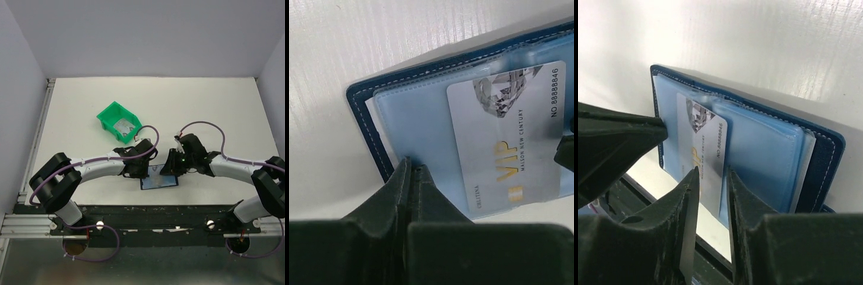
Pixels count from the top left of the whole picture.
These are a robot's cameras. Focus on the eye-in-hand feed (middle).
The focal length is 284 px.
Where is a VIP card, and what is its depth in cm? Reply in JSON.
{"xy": [507, 143], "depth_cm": 14.4}
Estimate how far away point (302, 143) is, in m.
0.136
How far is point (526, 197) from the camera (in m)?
0.165
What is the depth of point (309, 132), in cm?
13.4
